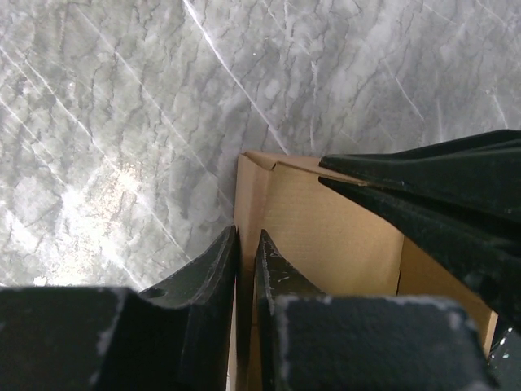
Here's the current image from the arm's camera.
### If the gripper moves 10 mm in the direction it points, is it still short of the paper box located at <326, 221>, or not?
Yes.

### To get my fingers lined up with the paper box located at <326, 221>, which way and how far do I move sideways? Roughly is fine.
Right: 43 mm.

